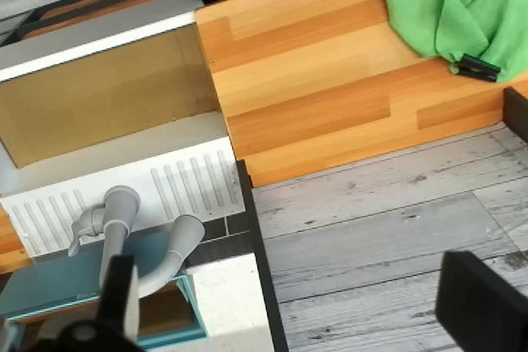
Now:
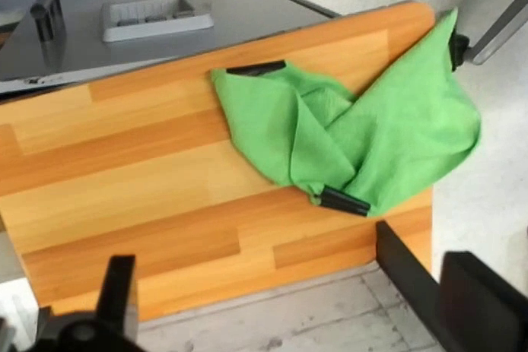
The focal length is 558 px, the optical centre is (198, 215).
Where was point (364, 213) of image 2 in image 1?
[494, 79]
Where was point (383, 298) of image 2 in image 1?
[509, 145]
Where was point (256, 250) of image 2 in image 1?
[403, 114]
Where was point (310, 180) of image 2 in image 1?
[452, 49]
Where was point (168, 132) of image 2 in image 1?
[341, 17]
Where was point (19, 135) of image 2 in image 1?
[233, 25]
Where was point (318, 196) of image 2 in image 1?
[457, 63]
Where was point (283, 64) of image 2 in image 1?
out of view
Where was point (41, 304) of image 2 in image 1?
[237, 159]
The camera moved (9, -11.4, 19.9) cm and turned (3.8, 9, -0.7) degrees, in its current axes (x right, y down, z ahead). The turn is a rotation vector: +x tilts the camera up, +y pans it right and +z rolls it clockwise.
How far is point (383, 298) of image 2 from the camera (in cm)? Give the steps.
Same point in image 1: (509, 145)
Lens distortion: small
Without the rotation = (509, 145) rotated by (-3.8, -9, 0.7) degrees = (402, 189)
Disparity in y = 189 - 298 = -109 px
Pixels from centre = 189 - 215 = -26 px
Depth = (focal length * move down - pixels from centre * move ahead) / disparity = (558 * (-11.4) - (-26) * 19.9) / (-109) = (-6361.2 - (-517.4)) / (-109) = -5843.8 / (-109) = 53.6 cm
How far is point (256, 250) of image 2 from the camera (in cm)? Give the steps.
Same point in image 1: (403, 114)
Lens distortion: small
Without the rotation = (403, 114) rotated by (-3.8, -9, 0.7) degrees = (308, 157)
Disparity in y = 157 - 250 = -93 px
Pixels from centre = 157 - 215 = -58 px
Depth = (focal length * move down - pixels from centre * move ahead) / disparity = (558 * (-11.4) - (-58) * 19.9) / (-93) = (-6361.2 - (-1154.2)) / (-93) = -5207 / (-93) = 56.0 cm
